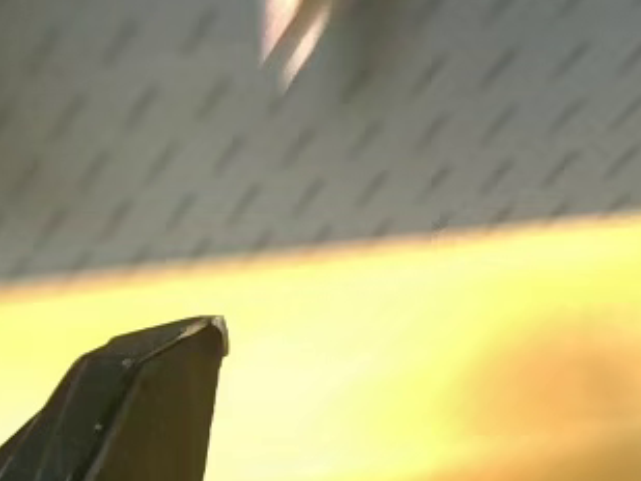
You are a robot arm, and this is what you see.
Query: Please determine how far apart the spot at [575, 465] and the spot at [415, 247] are. (in inches)
Result: 4.2 in
Query: From this vantage point, how far off is the spot at [503, 312] in inches?
Result: 11.3 in
Query: How far is the spot at [239, 131] from me, looking through this camera in inches?
Result: 11.2 in
Query: The spot at [415, 247] and the spot at [575, 465]: which of them is farther from the lens?
Result: the spot at [415, 247]
Query: Give the depth of the spot at [623, 121] relative to the camera. (in inches)
Result: 10.9 in
Query: Give me the depth of the spot at [50, 160]. (in inches)
Result: 11.6 in
Query: How far from the camera would you say the spot at [357, 104] is in inches?
Result: 10.8 in
